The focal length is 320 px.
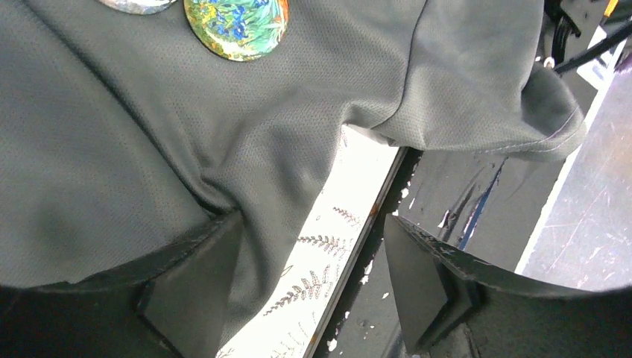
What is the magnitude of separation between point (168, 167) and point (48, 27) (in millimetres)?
66

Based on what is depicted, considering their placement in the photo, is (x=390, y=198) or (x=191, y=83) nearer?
(x=191, y=83)

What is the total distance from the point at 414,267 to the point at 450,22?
13.2 cm

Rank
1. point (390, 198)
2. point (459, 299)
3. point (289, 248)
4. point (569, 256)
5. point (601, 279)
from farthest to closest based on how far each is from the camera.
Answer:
point (601, 279) > point (569, 256) > point (390, 198) > point (289, 248) > point (459, 299)

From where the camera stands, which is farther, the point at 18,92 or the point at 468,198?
the point at 468,198

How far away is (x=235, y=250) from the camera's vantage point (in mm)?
139

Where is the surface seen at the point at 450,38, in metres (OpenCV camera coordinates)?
(0.069, -0.075, 0.165)

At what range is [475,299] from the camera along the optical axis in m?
0.07

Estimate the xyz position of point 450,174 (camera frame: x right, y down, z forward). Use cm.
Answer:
(8.3, -0.5, 19.9)

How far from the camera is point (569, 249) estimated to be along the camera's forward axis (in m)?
0.25

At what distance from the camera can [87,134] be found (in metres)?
0.13

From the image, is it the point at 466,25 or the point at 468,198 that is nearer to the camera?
the point at 466,25

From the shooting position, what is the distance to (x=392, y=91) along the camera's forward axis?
0.490 ft

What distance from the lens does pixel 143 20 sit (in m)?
0.13

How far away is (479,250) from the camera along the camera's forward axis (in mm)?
218

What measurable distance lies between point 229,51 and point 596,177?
287mm

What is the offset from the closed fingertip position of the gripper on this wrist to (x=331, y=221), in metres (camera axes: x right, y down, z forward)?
(0.010, 0.003, 0.027)

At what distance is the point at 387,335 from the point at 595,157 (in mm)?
212

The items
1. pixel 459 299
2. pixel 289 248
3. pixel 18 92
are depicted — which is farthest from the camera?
pixel 289 248

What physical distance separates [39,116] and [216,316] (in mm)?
102

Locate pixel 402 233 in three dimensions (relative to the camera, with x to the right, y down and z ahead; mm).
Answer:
(32, 19, 119)

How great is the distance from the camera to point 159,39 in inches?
5.16

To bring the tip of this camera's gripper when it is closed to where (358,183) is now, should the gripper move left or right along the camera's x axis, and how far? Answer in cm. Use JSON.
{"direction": "right", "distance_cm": 2.5}

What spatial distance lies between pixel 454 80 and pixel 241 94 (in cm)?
10.2

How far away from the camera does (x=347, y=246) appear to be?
0.599ft

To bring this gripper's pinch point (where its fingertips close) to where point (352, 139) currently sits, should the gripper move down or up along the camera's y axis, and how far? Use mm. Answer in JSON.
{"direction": "up", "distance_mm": 42}

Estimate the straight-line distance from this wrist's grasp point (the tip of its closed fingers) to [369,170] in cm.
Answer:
5.0
